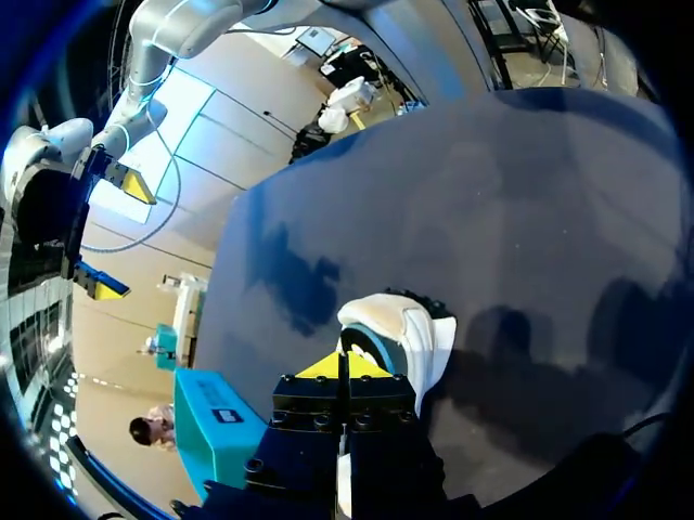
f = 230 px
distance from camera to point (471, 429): 16.5 centimetres
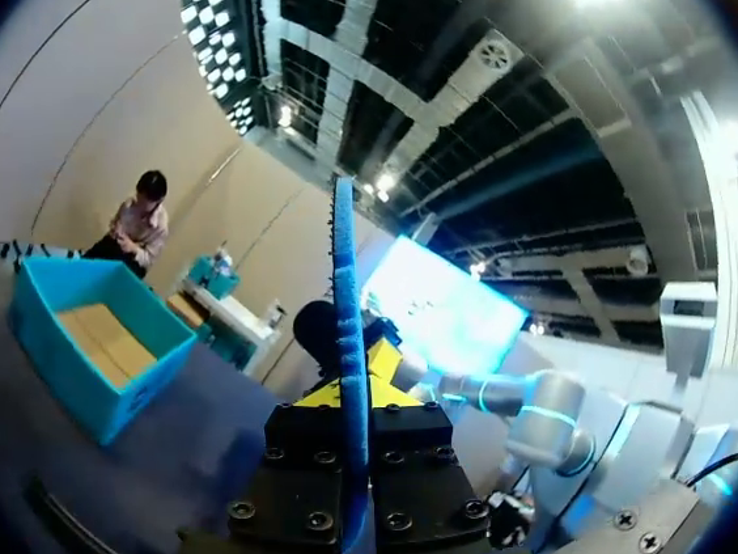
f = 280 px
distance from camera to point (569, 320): 556.1 centimetres
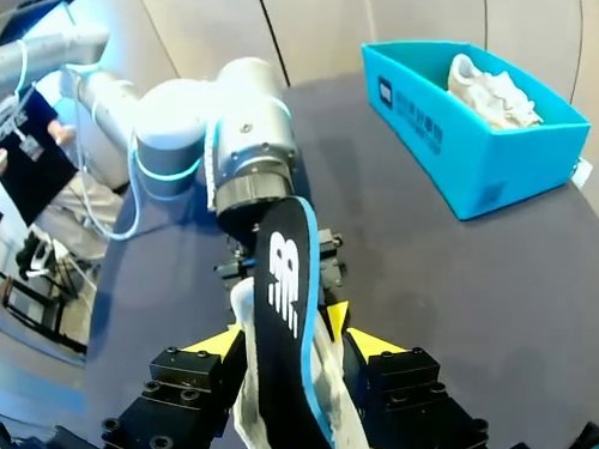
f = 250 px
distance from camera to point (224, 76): 30.0 centimetres
